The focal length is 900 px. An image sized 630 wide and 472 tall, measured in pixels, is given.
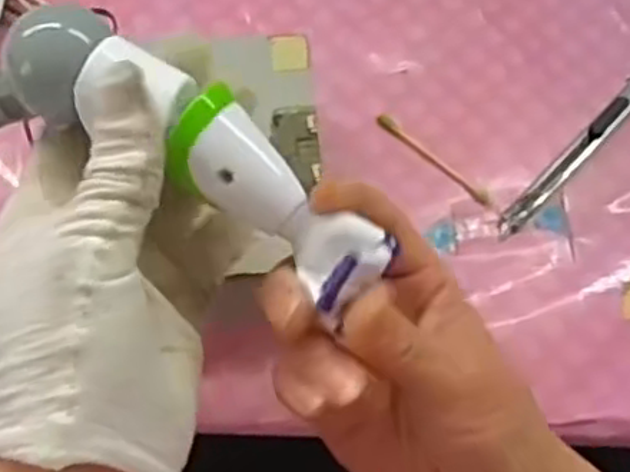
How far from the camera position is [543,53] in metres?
0.500

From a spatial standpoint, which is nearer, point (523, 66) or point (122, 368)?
point (122, 368)

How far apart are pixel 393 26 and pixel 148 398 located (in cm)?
30.5

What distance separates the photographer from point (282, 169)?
277 mm

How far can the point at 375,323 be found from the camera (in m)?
0.266

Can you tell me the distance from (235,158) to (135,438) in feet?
0.286

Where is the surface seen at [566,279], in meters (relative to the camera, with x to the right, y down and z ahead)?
(0.120, 0.021, 0.437)

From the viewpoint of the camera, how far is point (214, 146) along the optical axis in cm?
27.0

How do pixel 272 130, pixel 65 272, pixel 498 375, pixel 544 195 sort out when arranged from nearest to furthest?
pixel 65 272 < pixel 498 375 < pixel 272 130 < pixel 544 195

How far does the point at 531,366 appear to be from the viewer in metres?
0.414

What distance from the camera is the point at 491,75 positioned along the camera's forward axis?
489mm

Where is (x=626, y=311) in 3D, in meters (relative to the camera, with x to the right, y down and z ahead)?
(0.147, 0.036, 0.432)

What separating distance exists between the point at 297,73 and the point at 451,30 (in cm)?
12.2

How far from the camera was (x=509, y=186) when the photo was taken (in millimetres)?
455

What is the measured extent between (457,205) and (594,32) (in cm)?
13.9

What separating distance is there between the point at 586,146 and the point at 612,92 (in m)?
0.039

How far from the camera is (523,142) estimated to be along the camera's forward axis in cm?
46.8

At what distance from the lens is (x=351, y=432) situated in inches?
12.37

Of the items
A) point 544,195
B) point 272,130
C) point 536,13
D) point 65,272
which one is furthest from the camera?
point 536,13

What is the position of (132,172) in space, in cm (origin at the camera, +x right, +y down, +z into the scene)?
(-5.2, -1.8, 25.7)

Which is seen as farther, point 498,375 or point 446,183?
point 446,183

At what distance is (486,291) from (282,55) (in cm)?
14.7

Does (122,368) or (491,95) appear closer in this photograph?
(122,368)
